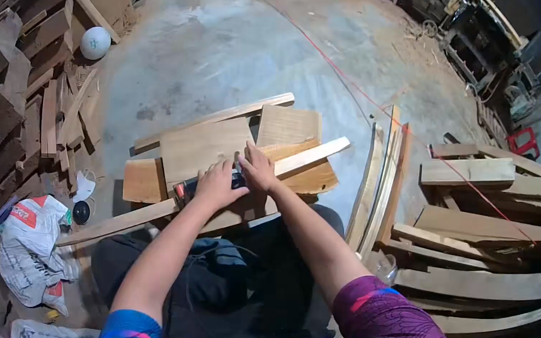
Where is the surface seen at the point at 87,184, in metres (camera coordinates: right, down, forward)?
(-0.690, 0.073, 0.630)

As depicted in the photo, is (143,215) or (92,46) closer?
(143,215)

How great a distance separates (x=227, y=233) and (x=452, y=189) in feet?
3.127

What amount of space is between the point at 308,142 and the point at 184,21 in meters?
1.036

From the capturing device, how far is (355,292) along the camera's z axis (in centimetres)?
27.2

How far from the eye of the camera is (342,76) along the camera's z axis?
3.431ft

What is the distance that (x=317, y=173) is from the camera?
2.373 feet

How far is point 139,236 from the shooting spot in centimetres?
64.0

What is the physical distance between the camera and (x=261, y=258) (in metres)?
0.511

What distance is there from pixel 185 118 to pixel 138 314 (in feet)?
2.323

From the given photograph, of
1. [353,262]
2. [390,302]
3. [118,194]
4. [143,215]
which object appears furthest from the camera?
[118,194]

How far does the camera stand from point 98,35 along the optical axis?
704mm

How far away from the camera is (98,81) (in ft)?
2.564

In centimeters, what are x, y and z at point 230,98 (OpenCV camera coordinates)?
(-16.2, -29.2, 87.8)

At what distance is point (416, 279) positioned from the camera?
2.162 feet

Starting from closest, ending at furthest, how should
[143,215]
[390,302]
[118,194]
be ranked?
[390,302] → [143,215] → [118,194]

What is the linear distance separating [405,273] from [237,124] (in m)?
0.881

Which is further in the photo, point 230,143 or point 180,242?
point 230,143

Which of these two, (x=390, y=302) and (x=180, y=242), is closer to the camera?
(x=390, y=302)

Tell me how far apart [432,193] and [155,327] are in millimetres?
1178

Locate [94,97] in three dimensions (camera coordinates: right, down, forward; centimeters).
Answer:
(-79.2, -31.0, 73.2)

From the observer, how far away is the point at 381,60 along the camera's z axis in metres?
1.189

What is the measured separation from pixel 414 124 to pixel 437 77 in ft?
2.669
